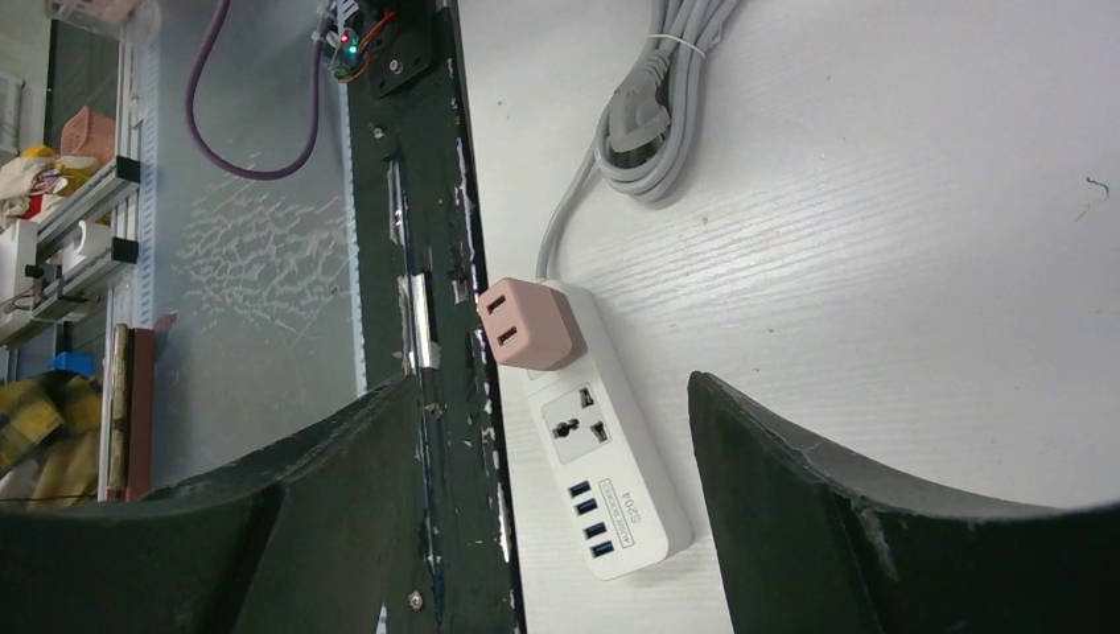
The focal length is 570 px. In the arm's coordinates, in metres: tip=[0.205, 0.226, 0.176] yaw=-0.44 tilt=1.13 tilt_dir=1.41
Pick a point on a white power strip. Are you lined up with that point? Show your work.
White power strip: at (631, 525)
Where the gripper would land, going straight down: (722, 398)
Error right in the picture ≈ -0.040 m
Error up in the picture ≈ -0.061 m
Picture right, in the arm's axes = (cos(yaw), sin(yaw)) = (cos(-0.44), sin(-0.44)) = (0.905, -0.426)
Picture up, in the arm's axes = (-sin(yaw), cos(yaw)) = (0.426, 0.905)
Move = error right · picture right + error up · picture up = -0.040 · (0.905, -0.426) + (-0.061) · (0.426, 0.905) = (-0.062, -0.038) m
New position = tip + move = (0.205, 0.226) + (-0.062, -0.038) = (0.143, 0.188) m
Length of the move = √((-0.062)² + (-0.038)²) = 0.073 m
Lined up (within 0.02 m)? 0.073 ≥ 0.02, so no
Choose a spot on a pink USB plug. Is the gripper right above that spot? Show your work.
Pink USB plug: at (526, 316)
Where the gripper would land, going straight down: (722, 398)
Error right in the picture ≈ -0.071 m
Error up in the picture ≈ 0.038 m
Picture right, in the arm's axes = (cos(yaw), sin(yaw)) = (cos(-0.44), sin(-0.44)) = (0.905, -0.426)
Picture up, in the arm's axes = (-sin(yaw), cos(yaw)) = (0.426, 0.905)
Move = error right · picture right + error up · picture up = -0.071 · (0.905, -0.426) + 0.038 · (0.426, 0.905) = (-0.048, 0.065) m
New position = tip + move = (0.205, 0.226) + (-0.048, 0.065) = (0.157, 0.291) m
Length of the move = √((-0.048)² + 0.065²) = 0.081 m
Lined up (within 0.02 m)? 0.081 ≥ 0.02, so no
